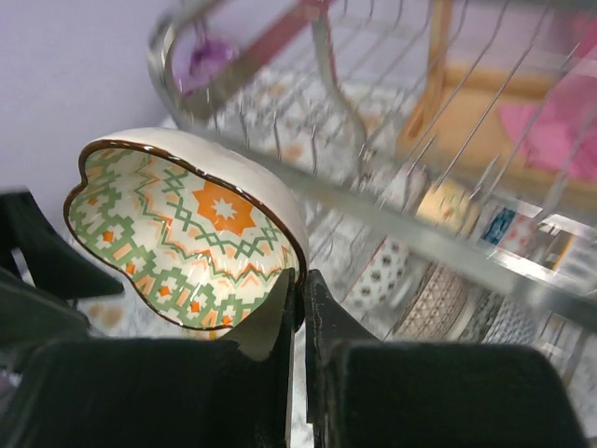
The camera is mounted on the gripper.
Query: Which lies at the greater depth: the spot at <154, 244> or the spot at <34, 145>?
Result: The spot at <34, 145>
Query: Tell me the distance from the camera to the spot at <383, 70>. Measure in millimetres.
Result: Around 781 millimeters
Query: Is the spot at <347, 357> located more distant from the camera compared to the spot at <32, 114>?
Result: No
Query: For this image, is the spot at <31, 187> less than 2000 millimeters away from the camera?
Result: Yes
